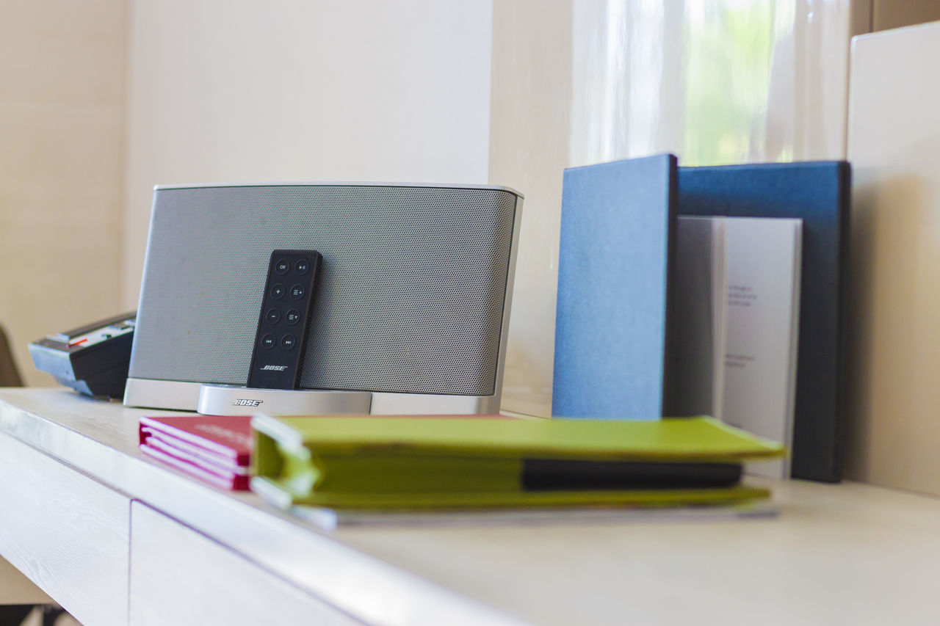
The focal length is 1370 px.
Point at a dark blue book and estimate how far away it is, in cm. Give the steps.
Location: (816, 282)
Endpoints: (771, 164), (839, 479)
Apparent span = √((839 − 771)² + (479 − 164)²) = 322 px
Physical span ≈ 21.1 cm
Depth = focal length × physical span / apparent span = 1370 × 21.1 / 322 = 89.8 cm
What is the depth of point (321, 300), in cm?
111.2
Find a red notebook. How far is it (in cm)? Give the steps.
Location: (201, 447)
Endpoints: (139, 431), (250, 458)
Apparent span = √((250 − 139)² + (458 − 431)²) = 114 px
Physical span ≈ 6.9 cm
Depth = focal length × physical span / apparent span = 1370 × 6.9 / 114 = 82.9 cm
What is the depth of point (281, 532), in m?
0.710
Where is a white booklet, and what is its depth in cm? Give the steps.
Location: (739, 325)
Endpoints: (731, 218), (748, 472)
Apparent span = √((748 − 731)² + (472 − 218)²) = 255 px
Physical span ≈ 16.8 cm
Depth = focal length × physical span / apparent span = 1370 × 16.8 / 255 = 90.3 cm
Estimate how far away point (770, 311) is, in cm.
89.5
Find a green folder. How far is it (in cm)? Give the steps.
Location: (492, 459)
Endpoints: (255, 459), (781, 452)
Apparent span = √((781 − 255)² + (459 − 452)²) = 526 px
Physical span ≈ 27.3 cm
Depth = focal length × physical span / apparent span = 1370 × 27.3 / 526 = 71.1 cm
